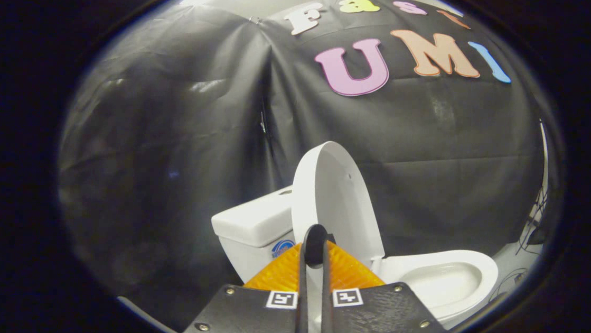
Need depth of point [358, 86] from the camera. Answer in inches.
25.0
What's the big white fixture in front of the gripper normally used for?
going to the bathroom
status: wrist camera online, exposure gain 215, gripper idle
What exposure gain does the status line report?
215
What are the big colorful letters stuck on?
the black sheet backdrop
Distance of point [204, 226] from the lens in inches?
19.2
How far off is point [414, 221] from whoever took this picture in inches?
22.0
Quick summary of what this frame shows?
A wrist-camera view of a gripper with orange fingers in front of a white toilet, with a black sheet and colorful cutout letters behind it.
What is the distance between the camera and the tank at [253, 222] in inches?
7.1
